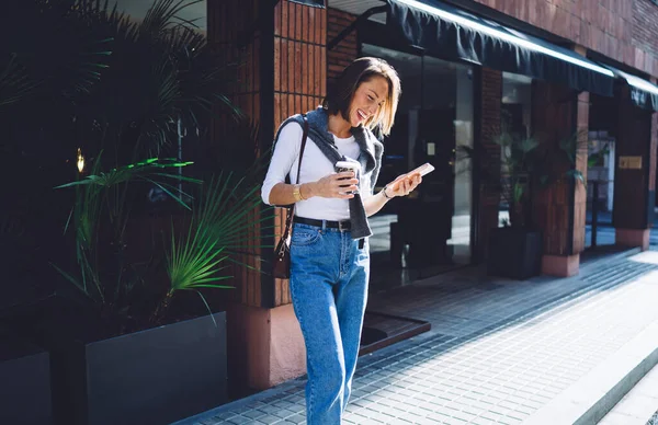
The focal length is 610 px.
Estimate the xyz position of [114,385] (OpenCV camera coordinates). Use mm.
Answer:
(-1082, 871, 3088)

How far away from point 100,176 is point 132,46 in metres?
0.75

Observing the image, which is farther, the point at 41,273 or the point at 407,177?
the point at 41,273

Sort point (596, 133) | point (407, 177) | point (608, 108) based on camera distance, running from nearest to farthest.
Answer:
point (407, 177) → point (608, 108) → point (596, 133)

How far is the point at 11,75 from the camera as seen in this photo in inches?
105

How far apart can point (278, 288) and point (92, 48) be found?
1.86 m

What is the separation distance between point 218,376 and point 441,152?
5.95 metres

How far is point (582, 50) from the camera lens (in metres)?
8.52

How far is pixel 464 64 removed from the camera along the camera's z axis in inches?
351

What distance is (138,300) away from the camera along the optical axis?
351 centimetres

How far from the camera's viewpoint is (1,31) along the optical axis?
8.31ft

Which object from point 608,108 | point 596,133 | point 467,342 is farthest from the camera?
point 596,133

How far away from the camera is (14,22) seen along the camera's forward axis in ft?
8.46

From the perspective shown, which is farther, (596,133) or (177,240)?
(596,133)

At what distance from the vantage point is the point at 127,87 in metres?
3.11

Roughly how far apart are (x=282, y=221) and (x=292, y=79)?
3.07 ft

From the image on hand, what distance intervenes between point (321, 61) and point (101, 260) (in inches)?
77.6

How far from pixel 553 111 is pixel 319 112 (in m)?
6.40

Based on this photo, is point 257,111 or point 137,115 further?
point 257,111

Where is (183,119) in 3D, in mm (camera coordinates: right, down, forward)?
(-855, -545, 3602)

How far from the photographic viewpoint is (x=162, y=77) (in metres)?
3.23

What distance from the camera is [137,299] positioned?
11.5 feet

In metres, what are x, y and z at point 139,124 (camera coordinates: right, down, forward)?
(-1.06, -0.50, 3.44)
